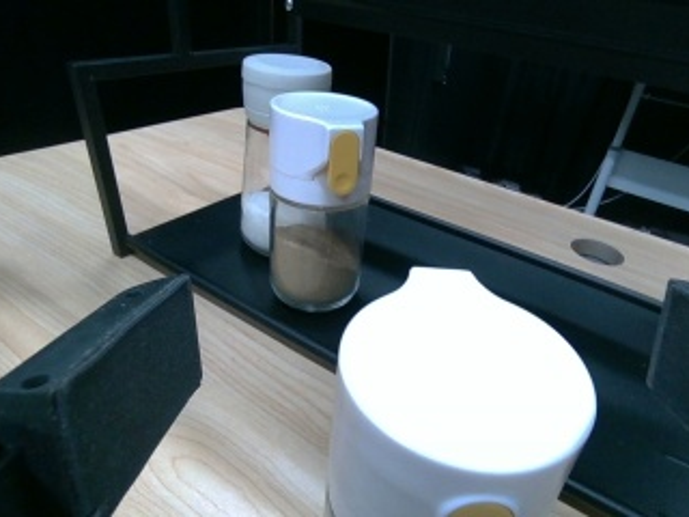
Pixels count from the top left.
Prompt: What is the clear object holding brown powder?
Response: It looks like a glass seasoning jar with a white lid and a yellow tab.

Prompt: How much distance separates the camera from the surface at (x=638, y=205)?
Response: ~183.8 centimeters.

Prompt: Of the two, the surface at (x=151, y=59) and the surface at (x=515, y=156), which one is farther back?
Response: The surface at (x=515, y=156).

Prompt: Given the white-lidded jar at pixel (x=453, y=421) and the surface at (x=659, y=451), return the one closer to the camera.
Response: The white-lidded jar at pixel (x=453, y=421).

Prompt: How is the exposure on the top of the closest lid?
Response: It is overexposed, so the top looks almost pure white with little detail.

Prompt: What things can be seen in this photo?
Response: There are three white-topped containers, a black rack, a wooden-looking table, dark gripper fingers and part of a pale metal frame in the background.

